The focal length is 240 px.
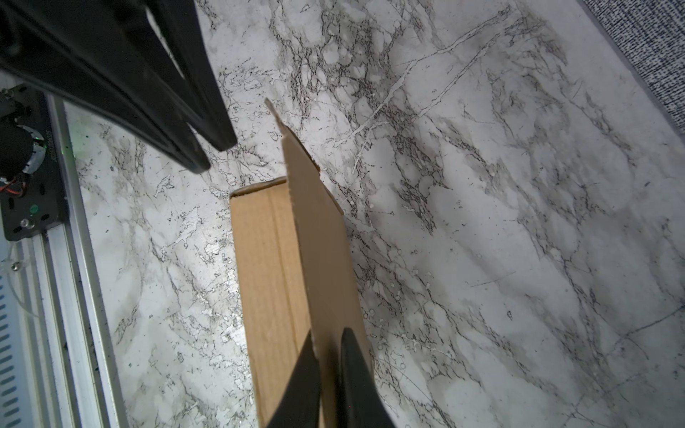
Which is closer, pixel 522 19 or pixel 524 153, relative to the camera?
pixel 524 153

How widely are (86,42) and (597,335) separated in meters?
0.433

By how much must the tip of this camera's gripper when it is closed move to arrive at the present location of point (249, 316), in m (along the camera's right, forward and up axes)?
(-0.043, 0.024, 0.000)

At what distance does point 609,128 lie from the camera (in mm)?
300

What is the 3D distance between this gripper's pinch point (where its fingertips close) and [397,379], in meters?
0.208

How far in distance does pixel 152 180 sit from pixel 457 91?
40.8 centimetres

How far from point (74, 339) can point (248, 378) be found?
0.672ft

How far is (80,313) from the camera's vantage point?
27.6 centimetres

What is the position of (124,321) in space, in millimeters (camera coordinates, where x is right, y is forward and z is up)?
(-238, 272, -121)

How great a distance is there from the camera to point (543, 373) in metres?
0.251

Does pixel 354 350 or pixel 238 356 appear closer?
pixel 354 350

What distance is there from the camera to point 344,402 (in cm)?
8.0

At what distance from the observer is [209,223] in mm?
291

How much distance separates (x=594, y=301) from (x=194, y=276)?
45.0 cm

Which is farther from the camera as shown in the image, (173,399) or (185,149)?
(173,399)

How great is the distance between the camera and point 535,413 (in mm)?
244

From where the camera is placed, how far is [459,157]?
0.299 meters

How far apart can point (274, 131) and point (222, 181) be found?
0.088 m

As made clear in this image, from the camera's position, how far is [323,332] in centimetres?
8.3

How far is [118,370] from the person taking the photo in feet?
0.861

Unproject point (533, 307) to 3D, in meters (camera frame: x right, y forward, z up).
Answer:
(0.219, 0.263, -0.102)

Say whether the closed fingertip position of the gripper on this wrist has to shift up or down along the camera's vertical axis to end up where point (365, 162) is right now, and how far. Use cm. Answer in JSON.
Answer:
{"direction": "up", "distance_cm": 10.3}

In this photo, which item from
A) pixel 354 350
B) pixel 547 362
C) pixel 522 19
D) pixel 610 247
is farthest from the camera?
pixel 522 19

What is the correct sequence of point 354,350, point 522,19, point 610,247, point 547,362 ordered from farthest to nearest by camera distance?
point 522,19
point 610,247
point 547,362
point 354,350

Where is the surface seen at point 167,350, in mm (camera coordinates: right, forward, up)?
(-184, 265, -148)

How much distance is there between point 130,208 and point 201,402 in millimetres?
227

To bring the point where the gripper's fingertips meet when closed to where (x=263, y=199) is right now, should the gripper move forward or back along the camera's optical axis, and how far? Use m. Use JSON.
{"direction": "forward", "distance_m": 0.040}
